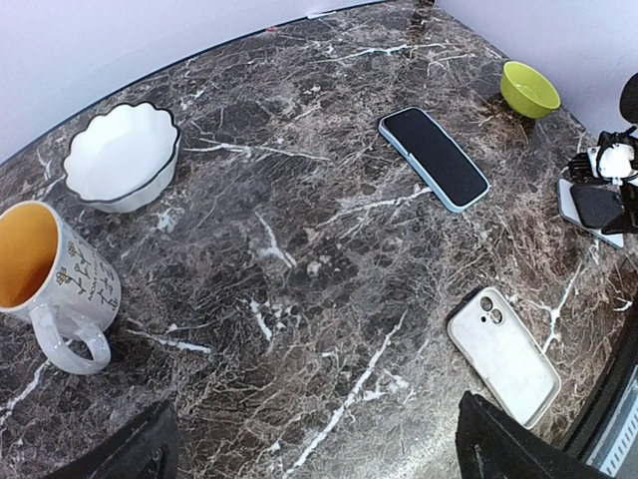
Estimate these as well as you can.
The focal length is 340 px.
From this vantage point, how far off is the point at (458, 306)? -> 32.2 cm
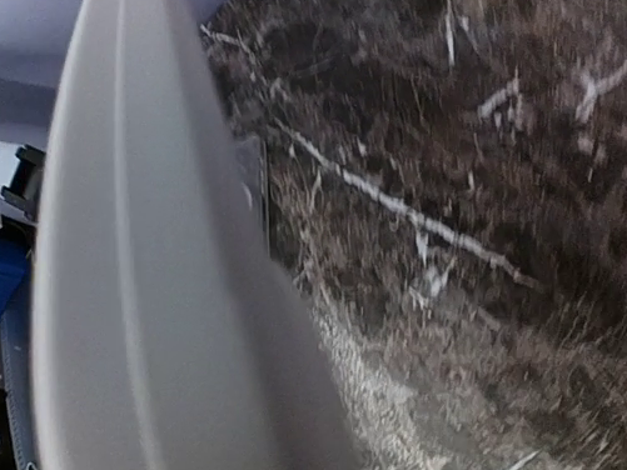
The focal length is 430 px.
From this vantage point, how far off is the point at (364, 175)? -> 32.6 cm
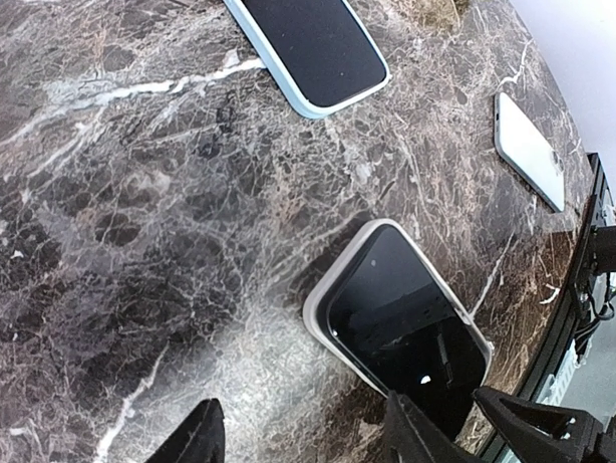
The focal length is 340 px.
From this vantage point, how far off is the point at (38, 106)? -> 11.6 cm
